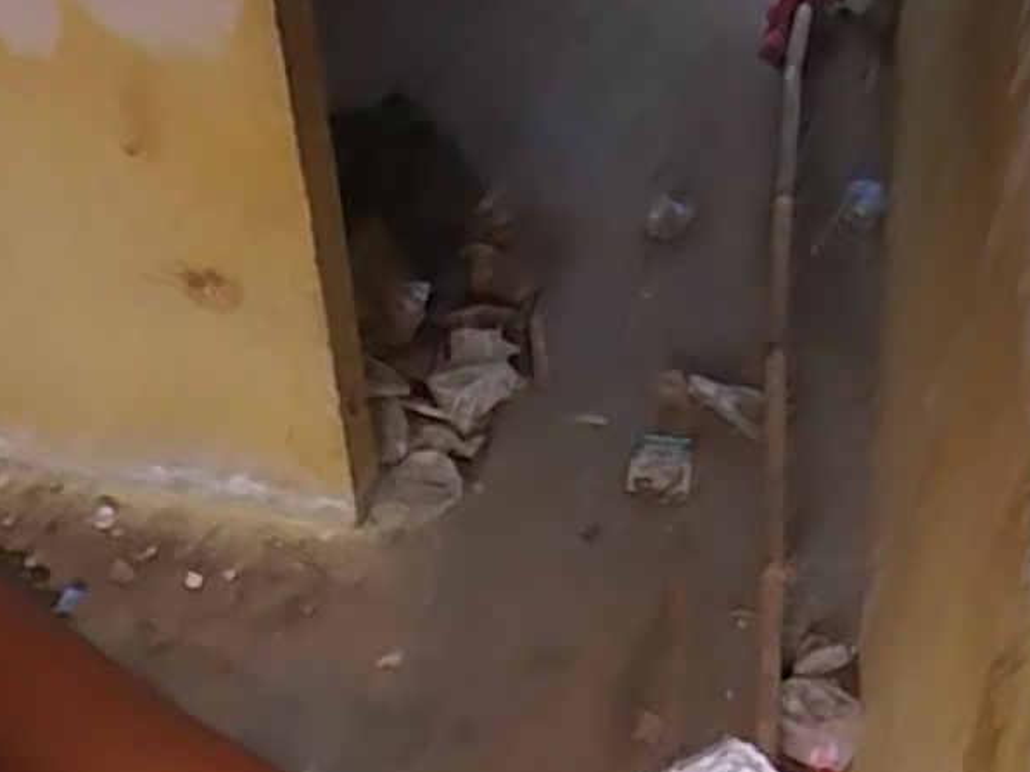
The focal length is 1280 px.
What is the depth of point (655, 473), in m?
1.943
